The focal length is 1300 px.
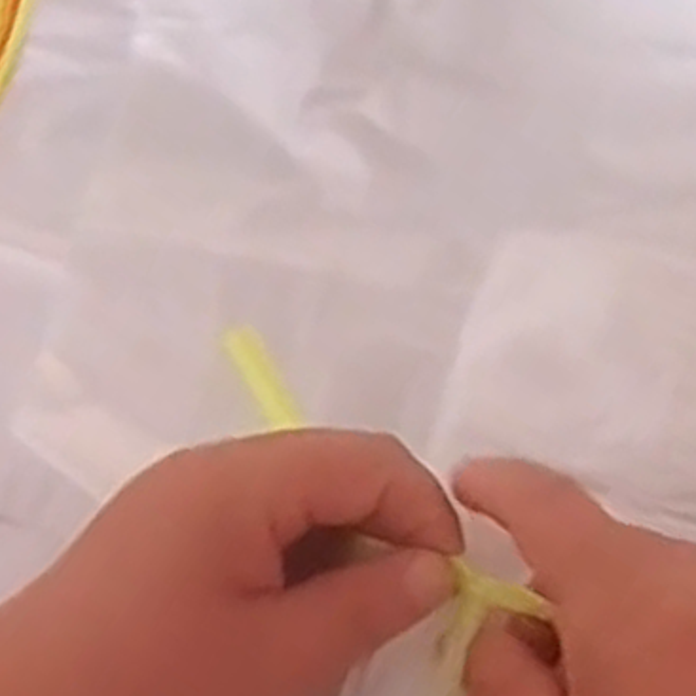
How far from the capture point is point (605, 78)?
43.8cm

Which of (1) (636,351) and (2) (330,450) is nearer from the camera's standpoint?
(2) (330,450)

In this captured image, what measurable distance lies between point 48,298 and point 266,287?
0.239 feet

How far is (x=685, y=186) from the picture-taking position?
1.415 ft

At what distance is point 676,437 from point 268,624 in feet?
0.43

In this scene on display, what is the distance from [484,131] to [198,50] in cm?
11.2

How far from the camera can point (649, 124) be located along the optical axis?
434 mm

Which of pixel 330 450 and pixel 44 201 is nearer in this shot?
pixel 330 450

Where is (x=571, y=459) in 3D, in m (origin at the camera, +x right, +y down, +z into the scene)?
(0.065, 0.033, 0.372)

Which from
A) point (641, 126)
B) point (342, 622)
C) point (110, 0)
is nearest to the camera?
point (342, 622)

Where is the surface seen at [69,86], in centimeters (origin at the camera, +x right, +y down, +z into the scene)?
(-10.0, -9.5, 48.9)

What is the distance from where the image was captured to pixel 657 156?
1.424ft

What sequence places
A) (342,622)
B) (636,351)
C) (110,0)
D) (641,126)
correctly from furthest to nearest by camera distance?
(110,0) > (641,126) > (636,351) > (342,622)

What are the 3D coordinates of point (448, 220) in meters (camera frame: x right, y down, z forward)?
(0.035, -0.045, 0.453)

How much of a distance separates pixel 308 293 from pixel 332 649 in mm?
157

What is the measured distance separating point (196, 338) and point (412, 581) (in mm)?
146

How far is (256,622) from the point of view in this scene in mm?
316

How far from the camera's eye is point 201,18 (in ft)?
1.59

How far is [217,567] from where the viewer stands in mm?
315

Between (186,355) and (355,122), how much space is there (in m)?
0.10

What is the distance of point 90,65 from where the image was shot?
19.34 inches

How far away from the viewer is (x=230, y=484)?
324 millimetres
